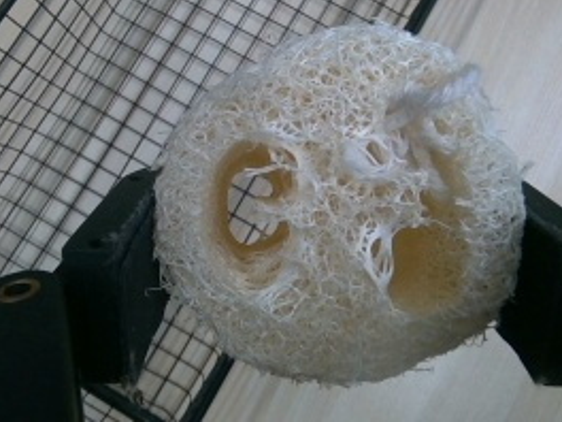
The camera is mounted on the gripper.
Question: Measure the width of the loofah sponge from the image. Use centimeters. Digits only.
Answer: 6.2

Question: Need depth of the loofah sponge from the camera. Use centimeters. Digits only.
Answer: 7.5

